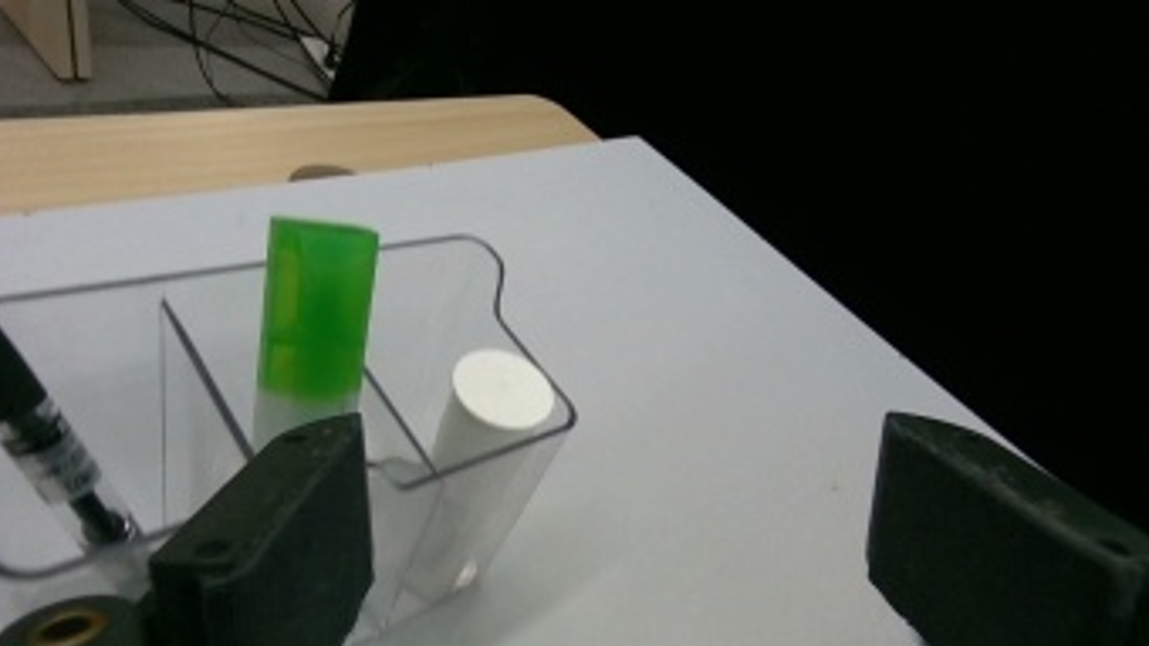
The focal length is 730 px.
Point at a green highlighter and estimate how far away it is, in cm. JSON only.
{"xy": [322, 255], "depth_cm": 16.6}
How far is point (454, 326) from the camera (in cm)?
21.6
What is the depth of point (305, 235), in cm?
16.4
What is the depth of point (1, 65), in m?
1.347
